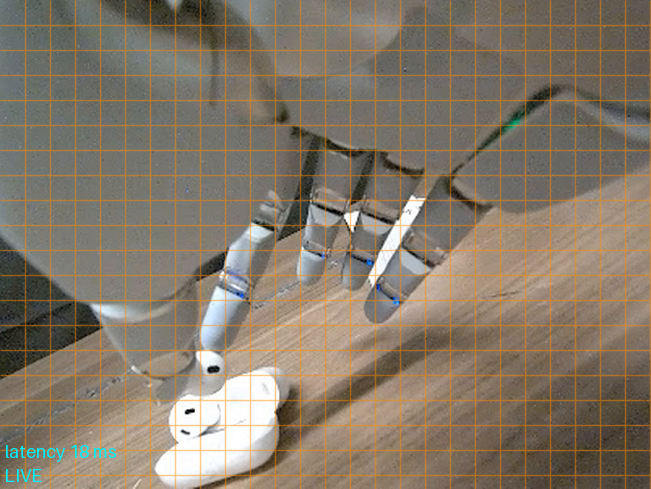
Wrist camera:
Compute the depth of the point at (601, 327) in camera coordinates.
approximately 145 mm
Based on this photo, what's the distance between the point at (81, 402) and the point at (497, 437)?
approximately 331 mm
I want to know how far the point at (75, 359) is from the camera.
approximately 454 mm
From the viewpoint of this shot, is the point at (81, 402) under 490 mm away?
yes
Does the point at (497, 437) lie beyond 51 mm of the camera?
yes
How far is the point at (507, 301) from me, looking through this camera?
approximately 186 mm
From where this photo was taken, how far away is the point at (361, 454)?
approximately 138 mm
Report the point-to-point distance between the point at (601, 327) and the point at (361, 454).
approximately 104 mm
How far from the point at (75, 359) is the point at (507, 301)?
approximately 498 mm
